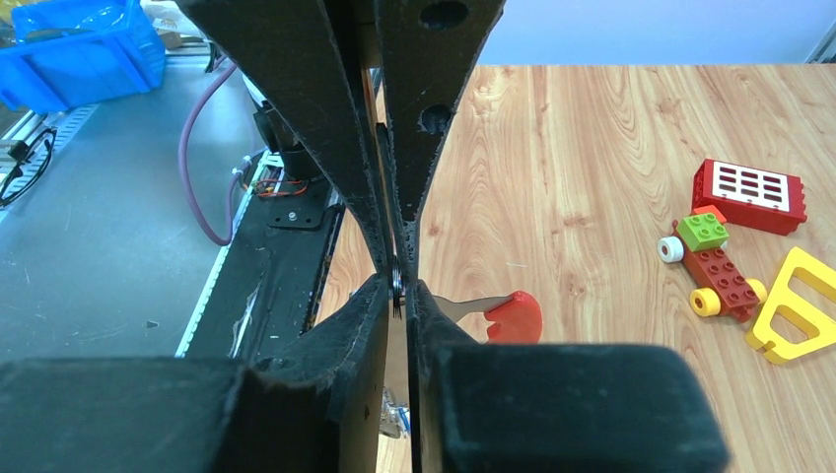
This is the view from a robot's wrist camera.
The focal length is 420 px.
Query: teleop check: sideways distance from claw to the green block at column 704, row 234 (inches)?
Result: 11.8 inches to the right
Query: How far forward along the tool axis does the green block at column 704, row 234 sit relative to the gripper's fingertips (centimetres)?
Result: About 19.1 centimetres
